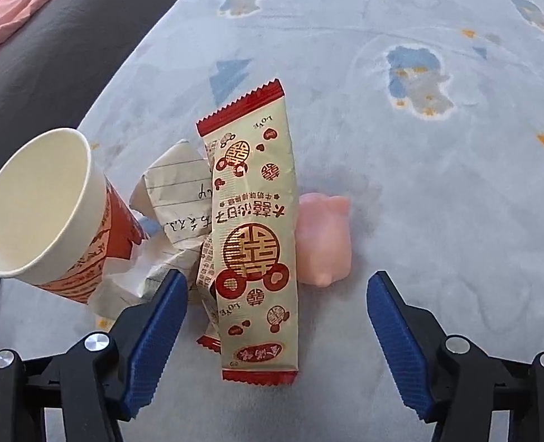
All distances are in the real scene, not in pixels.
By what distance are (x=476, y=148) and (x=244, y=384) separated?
0.193 metres

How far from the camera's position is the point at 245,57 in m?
0.260

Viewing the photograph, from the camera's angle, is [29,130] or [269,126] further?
[29,130]

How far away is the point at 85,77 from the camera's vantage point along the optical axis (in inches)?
18.79

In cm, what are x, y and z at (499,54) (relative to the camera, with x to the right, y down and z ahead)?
(20.4, -14.3, 22.9)

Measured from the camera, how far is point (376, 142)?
0.202m

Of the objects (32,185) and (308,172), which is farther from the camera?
(308,172)

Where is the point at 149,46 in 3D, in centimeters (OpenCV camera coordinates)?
(-12.4, -17.2, 29.5)

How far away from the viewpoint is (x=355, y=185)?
7.49 inches

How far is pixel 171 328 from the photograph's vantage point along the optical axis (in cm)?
9.9

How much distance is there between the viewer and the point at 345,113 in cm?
21.6

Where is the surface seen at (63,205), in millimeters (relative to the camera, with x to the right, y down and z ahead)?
(-100, -5, 142)

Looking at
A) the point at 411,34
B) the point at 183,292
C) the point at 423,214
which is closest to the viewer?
the point at 183,292

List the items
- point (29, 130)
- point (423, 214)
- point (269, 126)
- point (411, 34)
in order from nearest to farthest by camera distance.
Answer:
1. point (269, 126)
2. point (423, 214)
3. point (411, 34)
4. point (29, 130)

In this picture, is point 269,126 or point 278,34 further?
point 278,34

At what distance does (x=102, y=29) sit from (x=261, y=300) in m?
0.586

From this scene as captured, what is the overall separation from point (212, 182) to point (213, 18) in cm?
25.1

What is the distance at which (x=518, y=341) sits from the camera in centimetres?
13.3

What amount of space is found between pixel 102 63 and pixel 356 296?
0.577 m

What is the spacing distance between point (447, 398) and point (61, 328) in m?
0.199

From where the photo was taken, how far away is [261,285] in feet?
0.426

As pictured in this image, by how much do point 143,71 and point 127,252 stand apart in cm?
20.4

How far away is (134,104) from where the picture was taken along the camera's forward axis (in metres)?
0.252
